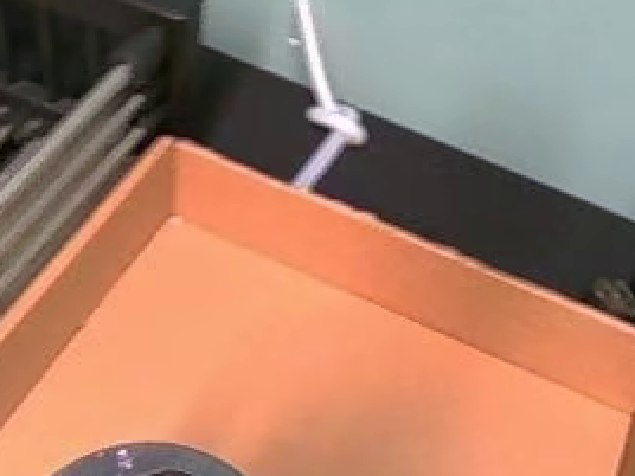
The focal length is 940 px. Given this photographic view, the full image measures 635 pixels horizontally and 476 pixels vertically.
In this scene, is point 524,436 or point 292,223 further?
point 292,223

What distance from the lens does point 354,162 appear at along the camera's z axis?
1.351 ft

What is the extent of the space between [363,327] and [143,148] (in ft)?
0.348

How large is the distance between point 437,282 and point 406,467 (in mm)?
66

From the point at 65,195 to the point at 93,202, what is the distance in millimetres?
21

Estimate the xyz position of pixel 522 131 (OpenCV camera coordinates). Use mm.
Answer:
(88, -46, 414)

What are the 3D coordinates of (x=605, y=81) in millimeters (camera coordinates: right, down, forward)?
(114, -62, 383)

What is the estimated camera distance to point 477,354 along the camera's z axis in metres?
0.346

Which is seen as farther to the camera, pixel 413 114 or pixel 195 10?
pixel 413 114

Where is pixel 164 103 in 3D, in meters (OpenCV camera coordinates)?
(-0.057, -0.050, 0.343)

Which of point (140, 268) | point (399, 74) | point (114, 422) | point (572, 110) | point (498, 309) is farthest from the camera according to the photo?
point (399, 74)

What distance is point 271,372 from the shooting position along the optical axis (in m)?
0.329

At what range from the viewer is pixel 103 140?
1.020 feet

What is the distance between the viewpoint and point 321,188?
1.305ft

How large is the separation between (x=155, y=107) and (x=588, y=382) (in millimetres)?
183

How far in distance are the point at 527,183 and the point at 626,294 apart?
0.255ft

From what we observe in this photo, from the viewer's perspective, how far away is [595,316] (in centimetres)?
31.6

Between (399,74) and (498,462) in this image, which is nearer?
(498,462)

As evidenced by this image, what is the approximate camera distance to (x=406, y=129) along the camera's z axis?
0.431 metres

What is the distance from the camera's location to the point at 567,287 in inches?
14.79

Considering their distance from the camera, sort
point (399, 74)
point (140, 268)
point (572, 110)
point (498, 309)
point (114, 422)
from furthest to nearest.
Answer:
point (399, 74), point (572, 110), point (140, 268), point (498, 309), point (114, 422)

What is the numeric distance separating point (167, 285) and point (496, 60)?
0.167 metres

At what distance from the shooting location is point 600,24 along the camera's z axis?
1.208ft
